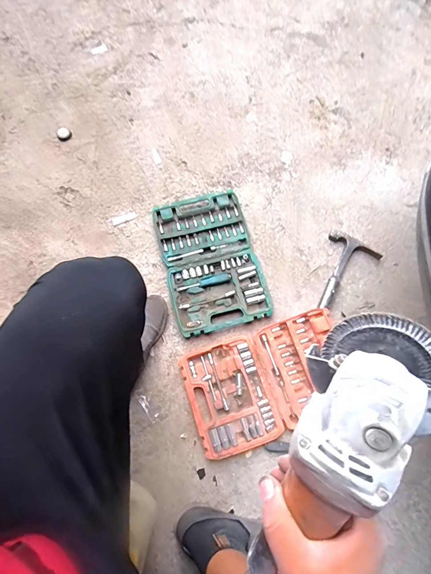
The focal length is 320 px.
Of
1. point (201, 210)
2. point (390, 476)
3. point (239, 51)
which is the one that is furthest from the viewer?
point (239, 51)

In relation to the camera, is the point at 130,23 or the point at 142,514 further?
the point at 130,23

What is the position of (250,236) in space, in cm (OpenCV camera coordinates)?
(10.2, -14.6, 92.5)

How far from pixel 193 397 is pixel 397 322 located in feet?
2.01

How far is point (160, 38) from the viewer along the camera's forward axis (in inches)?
47.41

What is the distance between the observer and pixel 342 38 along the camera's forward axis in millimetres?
1183

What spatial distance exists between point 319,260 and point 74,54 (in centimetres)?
113.5

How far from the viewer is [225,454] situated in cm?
74.2

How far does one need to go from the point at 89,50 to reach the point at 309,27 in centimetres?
82.3

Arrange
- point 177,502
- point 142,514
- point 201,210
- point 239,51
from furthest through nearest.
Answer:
point 239,51, point 201,210, point 177,502, point 142,514

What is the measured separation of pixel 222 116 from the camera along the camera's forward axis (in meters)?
1.08

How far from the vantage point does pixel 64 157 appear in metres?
1.01

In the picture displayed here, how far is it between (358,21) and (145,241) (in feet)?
3.87

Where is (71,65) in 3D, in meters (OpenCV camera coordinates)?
(-0.511, -0.788, 1.140)

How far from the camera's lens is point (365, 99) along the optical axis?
1.09 meters

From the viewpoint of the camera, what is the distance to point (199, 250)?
2.912ft

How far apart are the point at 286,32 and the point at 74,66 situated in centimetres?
78.9

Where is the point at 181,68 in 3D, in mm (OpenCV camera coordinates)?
(-121, -776, 1141)

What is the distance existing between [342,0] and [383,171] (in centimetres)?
79.1

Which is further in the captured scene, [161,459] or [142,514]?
[161,459]

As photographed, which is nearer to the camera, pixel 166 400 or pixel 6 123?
pixel 166 400

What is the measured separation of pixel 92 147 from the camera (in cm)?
103.4

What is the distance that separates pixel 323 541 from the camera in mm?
249
